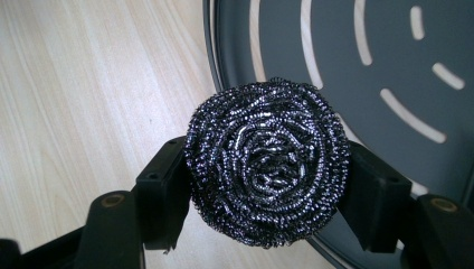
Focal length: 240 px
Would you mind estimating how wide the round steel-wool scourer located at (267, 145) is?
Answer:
Approx. 4.6cm.
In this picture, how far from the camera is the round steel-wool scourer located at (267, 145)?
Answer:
Approx. 6.5cm.
